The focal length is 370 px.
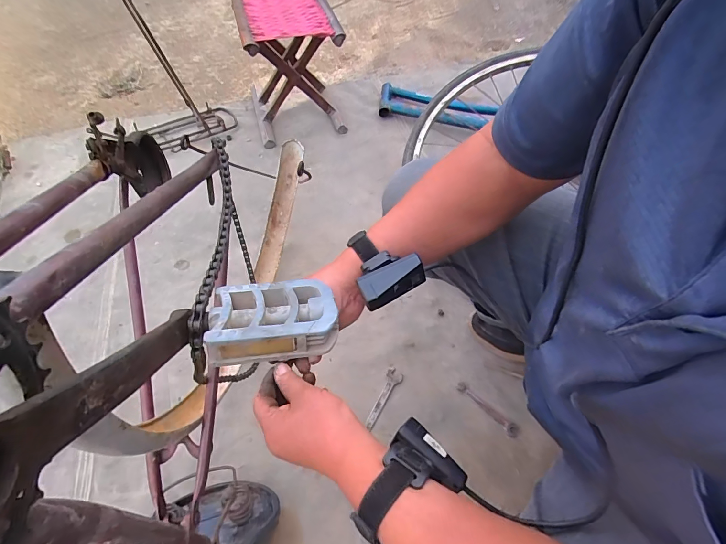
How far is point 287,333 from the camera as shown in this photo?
23.5 cm

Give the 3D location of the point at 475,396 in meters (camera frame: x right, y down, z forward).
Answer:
(0.205, 0.228, 0.703)

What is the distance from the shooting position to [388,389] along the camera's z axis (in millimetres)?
694

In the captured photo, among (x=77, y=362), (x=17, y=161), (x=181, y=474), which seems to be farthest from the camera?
(x=17, y=161)

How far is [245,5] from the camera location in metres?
0.876

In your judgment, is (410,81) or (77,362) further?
(410,81)

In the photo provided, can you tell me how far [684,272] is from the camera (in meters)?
0.179

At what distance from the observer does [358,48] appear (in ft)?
4.313

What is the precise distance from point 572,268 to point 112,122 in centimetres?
126.8

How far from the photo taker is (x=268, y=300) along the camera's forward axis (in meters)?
0.276

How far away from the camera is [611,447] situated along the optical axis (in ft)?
0.851

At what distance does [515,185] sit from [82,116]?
4.401 feet

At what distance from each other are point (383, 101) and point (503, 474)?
976mm

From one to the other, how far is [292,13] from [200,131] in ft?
1.437

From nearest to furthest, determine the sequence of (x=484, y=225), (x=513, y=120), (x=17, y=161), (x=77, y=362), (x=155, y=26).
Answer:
1. (x=513, y=120)
2. (x=484, y=225)
3. (x=77, y=362)
4. (x=17, y=161)
5. (x=155, y=26)

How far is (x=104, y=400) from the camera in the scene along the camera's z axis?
145 millimetres

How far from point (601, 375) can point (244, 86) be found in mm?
1358

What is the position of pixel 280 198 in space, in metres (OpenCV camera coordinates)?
(-0.184, -0.162, 0.792)

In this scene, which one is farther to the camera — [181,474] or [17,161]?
[17,161]

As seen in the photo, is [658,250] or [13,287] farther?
[658,250]

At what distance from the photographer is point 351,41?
4.361 ft

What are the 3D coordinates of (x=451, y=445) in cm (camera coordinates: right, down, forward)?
(14.9, 29.6, 65.1)

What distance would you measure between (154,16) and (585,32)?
1938 mm
